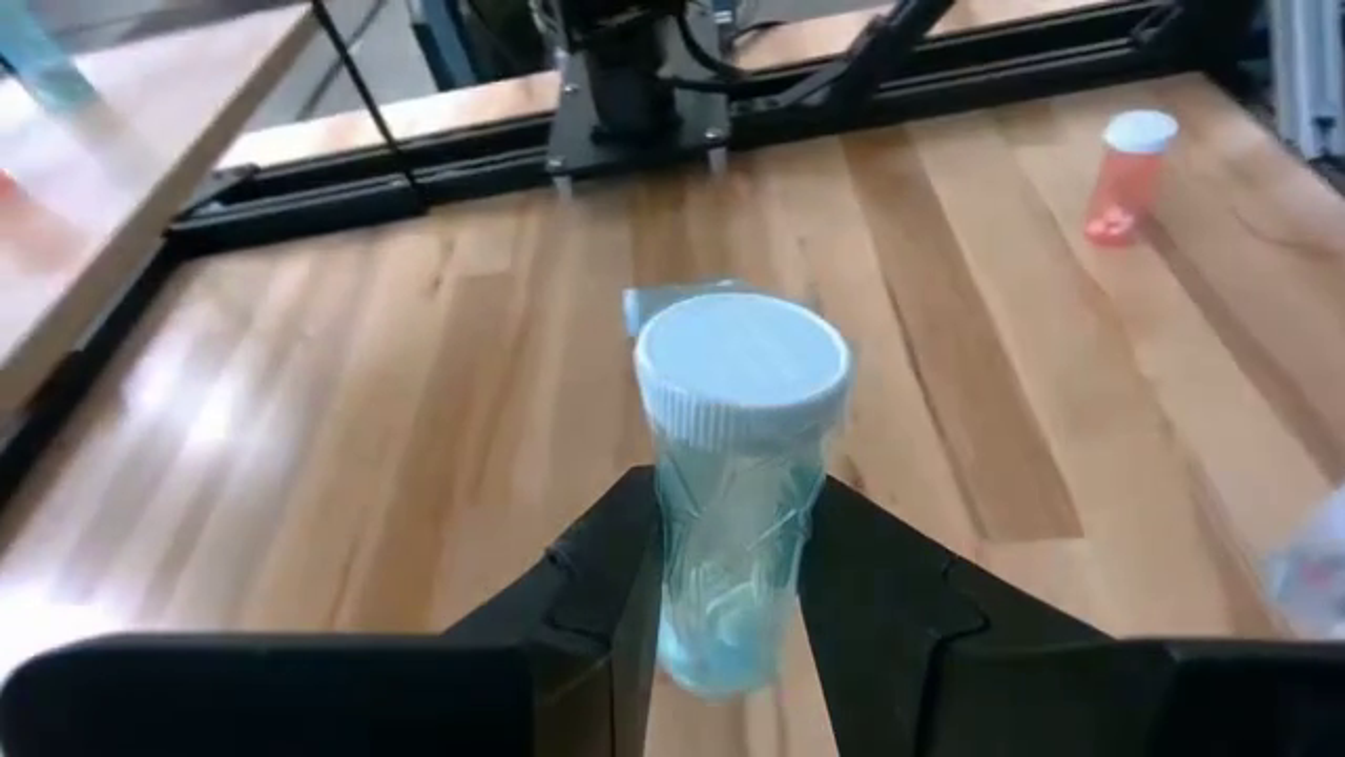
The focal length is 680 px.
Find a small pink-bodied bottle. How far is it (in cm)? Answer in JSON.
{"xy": [1142, 129], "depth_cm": 30.7}
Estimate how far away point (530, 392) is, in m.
0.360
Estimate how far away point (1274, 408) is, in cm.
27.2
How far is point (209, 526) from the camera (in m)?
0.342
